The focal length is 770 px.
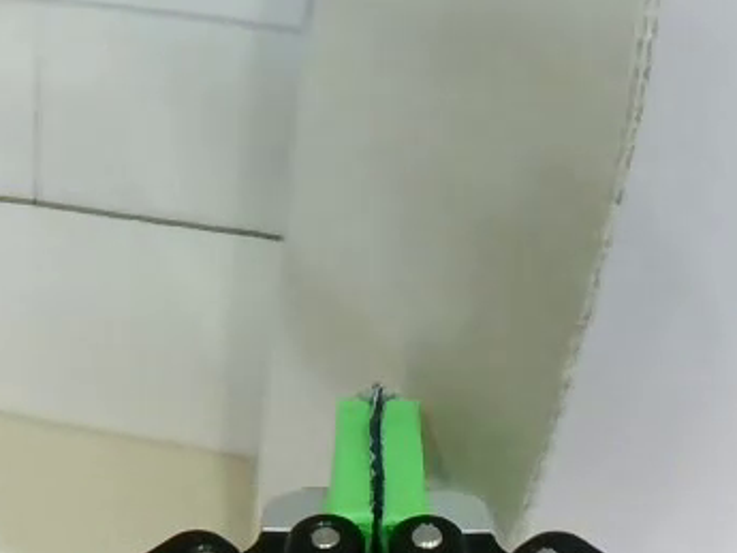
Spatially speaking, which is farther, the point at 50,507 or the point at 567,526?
the point at 567,526

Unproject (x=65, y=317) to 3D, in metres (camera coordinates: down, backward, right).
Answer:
(0.021, -0.356, -0.147)

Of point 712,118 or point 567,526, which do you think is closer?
point 712,118

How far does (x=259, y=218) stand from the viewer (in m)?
0.34

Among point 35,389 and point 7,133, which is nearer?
point 7,133

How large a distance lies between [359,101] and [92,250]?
0.635 ft

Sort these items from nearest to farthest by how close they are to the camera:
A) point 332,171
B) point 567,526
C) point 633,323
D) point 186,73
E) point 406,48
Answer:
point 406,48 → point 332,171 → point 186,73 → point 633,323 → point 567,526

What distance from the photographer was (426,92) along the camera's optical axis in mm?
182

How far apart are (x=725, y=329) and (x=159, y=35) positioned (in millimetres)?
299

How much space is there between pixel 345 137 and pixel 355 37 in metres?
0.03

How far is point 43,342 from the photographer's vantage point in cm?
36.2

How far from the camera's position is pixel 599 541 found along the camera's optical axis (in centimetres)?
41.4

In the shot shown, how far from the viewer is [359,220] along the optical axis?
0.21 m

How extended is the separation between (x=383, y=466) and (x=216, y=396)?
0.879ft

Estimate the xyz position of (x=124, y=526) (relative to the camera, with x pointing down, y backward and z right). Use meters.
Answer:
(0.116, -0.332, -0.111)

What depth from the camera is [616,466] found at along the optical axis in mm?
392

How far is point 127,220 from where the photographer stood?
33.6 cm

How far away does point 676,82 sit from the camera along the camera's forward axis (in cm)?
30.9

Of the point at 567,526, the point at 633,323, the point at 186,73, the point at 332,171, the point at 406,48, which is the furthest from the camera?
the point at 567,526

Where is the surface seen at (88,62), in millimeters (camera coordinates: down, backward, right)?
(-91, -309, -120)

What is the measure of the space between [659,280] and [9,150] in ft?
1.01

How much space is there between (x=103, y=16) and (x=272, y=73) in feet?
0.25

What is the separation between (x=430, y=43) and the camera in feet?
0.59
